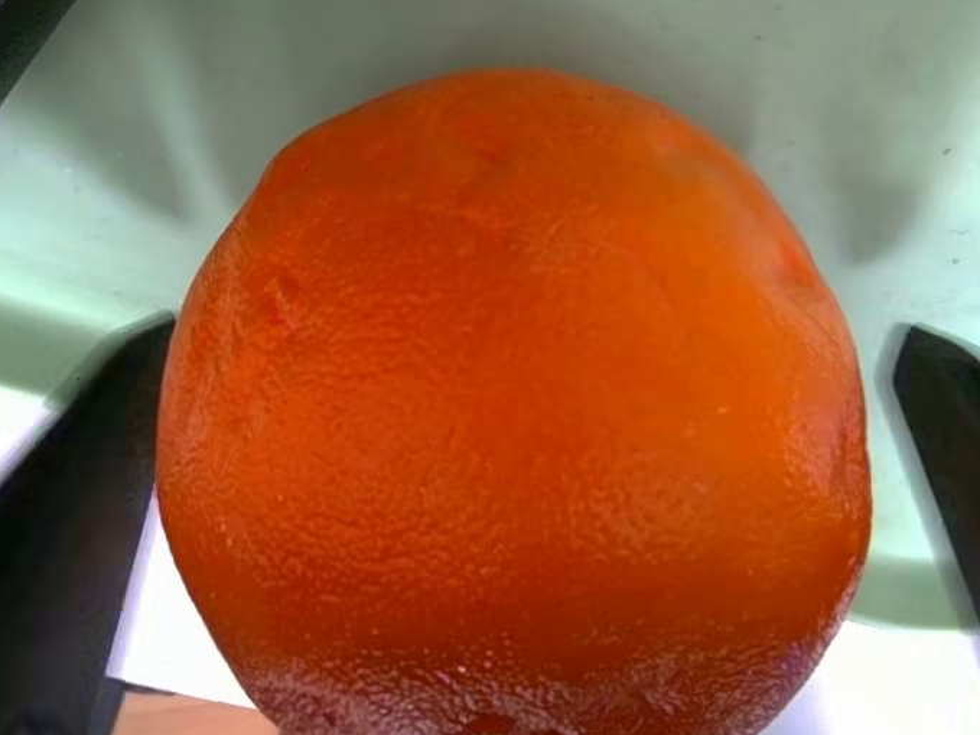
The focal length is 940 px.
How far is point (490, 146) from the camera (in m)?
0.08
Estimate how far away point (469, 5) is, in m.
0.11
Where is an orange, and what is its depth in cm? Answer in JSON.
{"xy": [515, 494], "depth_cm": 6.7}
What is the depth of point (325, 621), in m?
0.07
